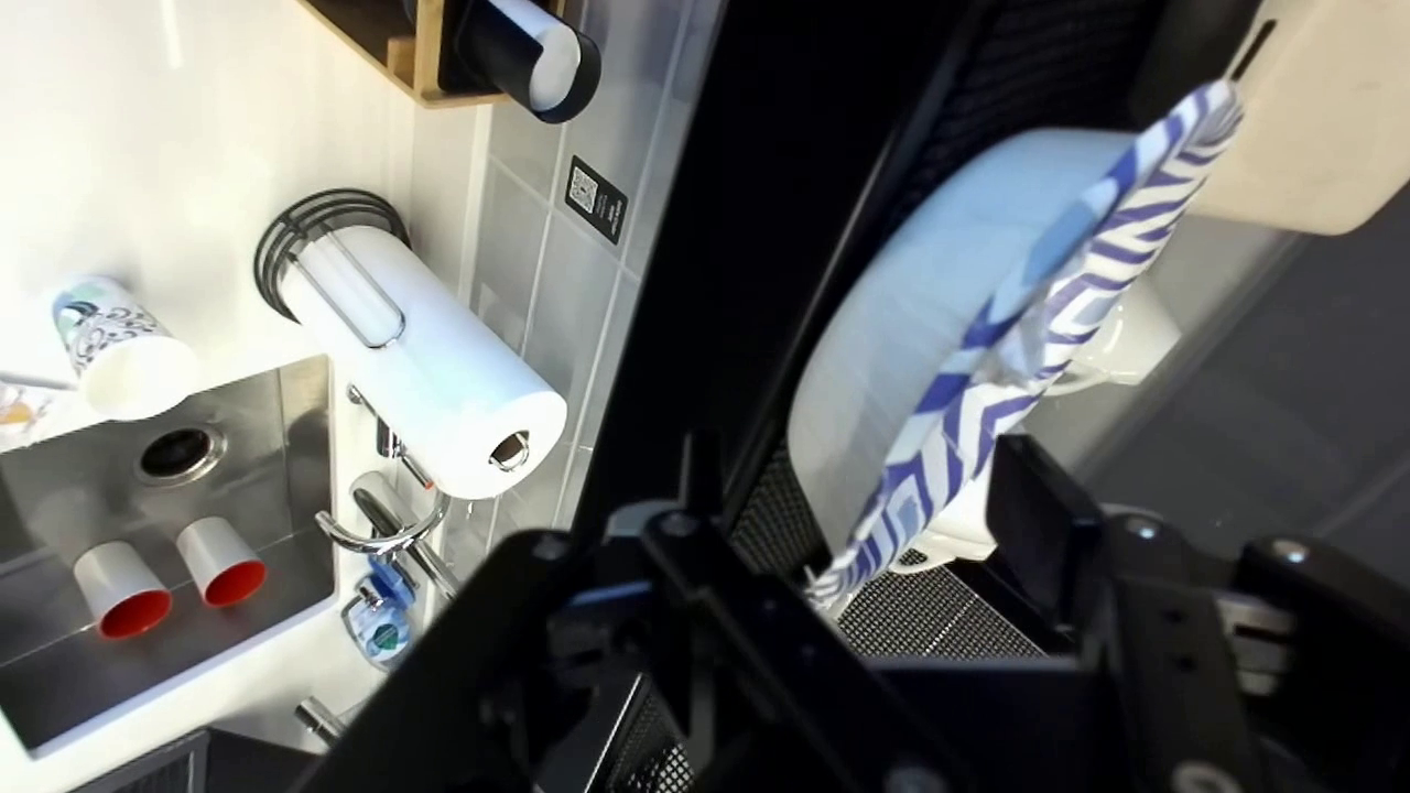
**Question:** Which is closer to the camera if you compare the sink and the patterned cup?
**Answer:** patterned cup

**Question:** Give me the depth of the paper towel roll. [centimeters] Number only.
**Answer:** 74

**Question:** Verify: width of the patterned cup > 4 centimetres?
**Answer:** Yes.

